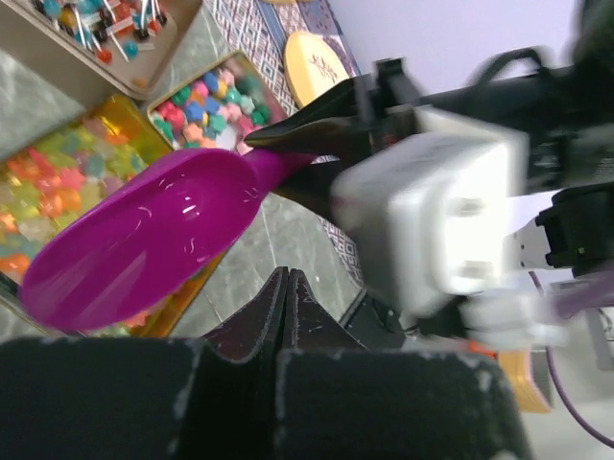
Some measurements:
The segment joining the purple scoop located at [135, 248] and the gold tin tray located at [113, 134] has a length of 21.6 centimeters.
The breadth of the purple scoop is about 5.4 centimeters.
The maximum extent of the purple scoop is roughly 13.8 centimeters.
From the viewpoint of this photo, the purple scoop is 18.1 centimeters away.
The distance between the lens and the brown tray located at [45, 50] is 29.8 centimeters.
